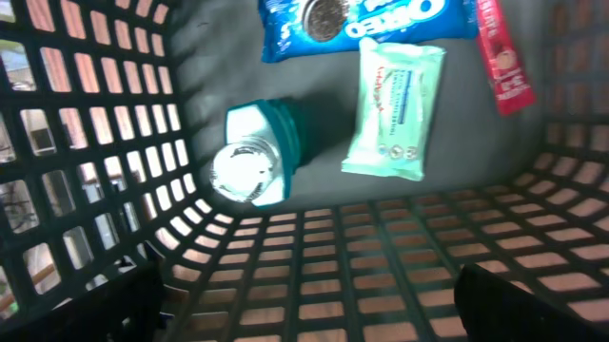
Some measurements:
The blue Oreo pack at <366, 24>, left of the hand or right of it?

right

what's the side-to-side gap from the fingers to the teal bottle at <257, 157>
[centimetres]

2.8 cm to the left

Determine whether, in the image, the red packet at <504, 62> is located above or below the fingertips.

above

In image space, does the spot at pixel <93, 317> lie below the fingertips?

yes

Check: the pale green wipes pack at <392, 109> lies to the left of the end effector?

no

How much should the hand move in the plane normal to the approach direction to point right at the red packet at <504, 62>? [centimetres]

19.2 cm to the right; 3.7 cm up

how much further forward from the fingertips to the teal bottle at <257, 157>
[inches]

about 3.7 in

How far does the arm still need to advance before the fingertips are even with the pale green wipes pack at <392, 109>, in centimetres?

about 21.6 cm

